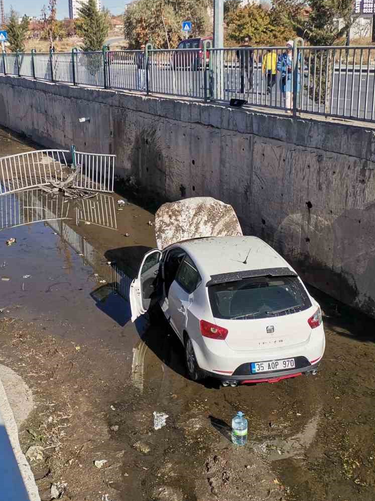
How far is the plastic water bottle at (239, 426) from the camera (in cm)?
560.5
